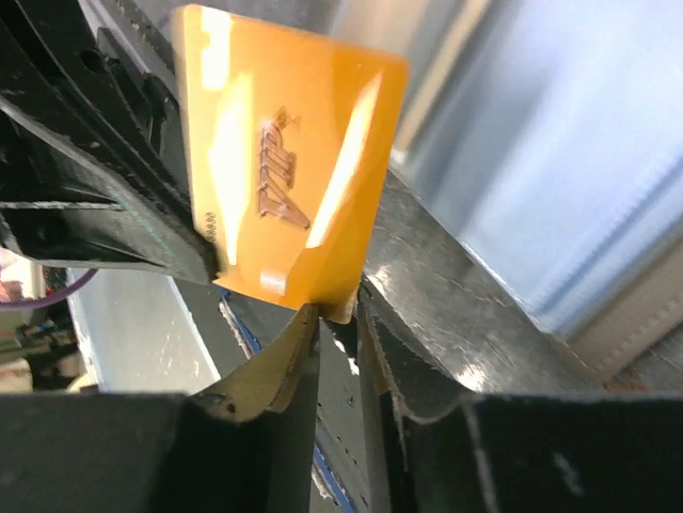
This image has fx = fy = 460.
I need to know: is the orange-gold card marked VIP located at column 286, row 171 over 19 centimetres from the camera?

No

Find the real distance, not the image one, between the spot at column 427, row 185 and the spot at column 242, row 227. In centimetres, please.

6.1

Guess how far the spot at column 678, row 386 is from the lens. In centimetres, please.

10.3

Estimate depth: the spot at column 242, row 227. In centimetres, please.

13.4

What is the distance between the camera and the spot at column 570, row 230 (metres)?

0.110

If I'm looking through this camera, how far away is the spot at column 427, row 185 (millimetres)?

150

